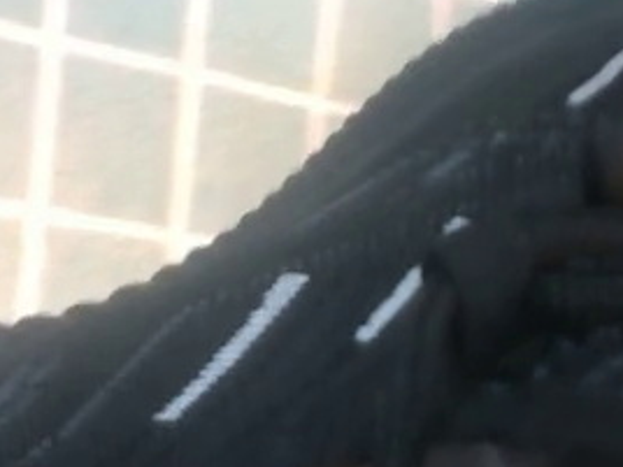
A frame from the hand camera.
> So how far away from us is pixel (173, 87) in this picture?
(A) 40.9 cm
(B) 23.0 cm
A
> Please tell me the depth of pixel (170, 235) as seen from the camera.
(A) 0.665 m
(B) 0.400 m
B
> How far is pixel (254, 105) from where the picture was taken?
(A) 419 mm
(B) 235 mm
A
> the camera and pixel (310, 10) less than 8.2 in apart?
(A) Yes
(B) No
B
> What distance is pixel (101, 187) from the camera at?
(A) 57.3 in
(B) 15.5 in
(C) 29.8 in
B
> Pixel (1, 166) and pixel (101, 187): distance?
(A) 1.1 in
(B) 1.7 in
A
